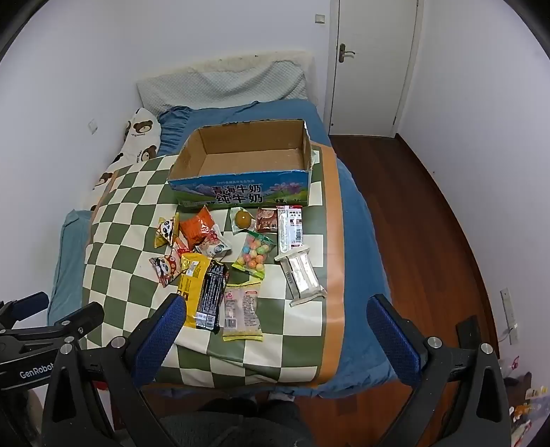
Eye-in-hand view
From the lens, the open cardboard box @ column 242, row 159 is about 25 in away.
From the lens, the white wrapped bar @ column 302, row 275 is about 16 in away.
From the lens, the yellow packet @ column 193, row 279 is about 16 in away.
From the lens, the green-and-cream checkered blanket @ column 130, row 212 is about 21 in away.
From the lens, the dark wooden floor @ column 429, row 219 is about 57 in away.
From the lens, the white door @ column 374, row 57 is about 53 in away.
